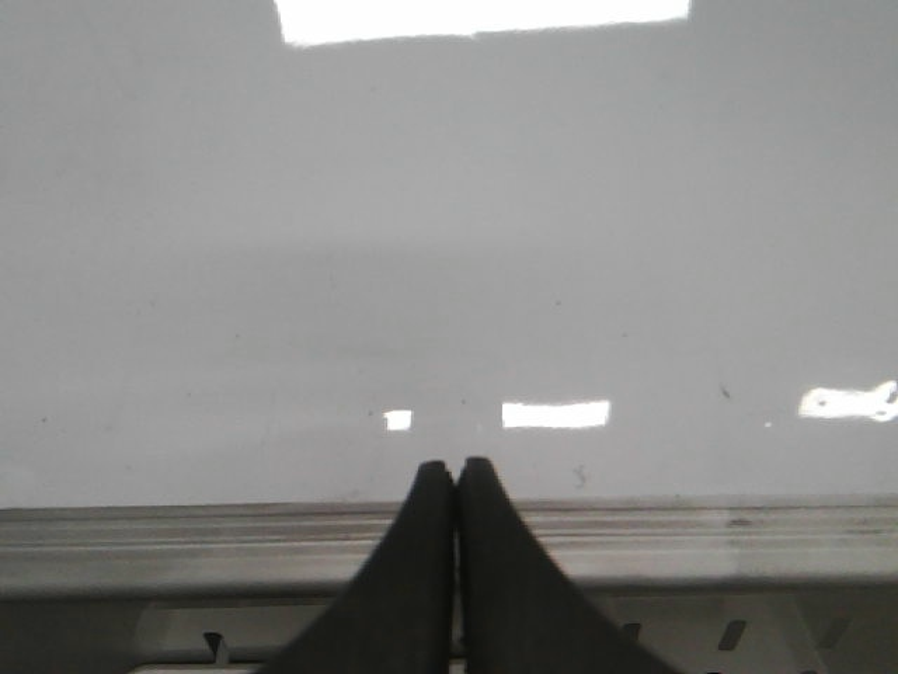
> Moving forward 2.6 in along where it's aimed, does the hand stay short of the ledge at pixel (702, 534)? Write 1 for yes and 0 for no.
0
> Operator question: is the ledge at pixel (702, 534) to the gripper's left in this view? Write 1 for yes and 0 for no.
0
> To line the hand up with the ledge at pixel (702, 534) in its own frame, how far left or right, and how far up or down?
right: 2.3 in and down: 1.2 in
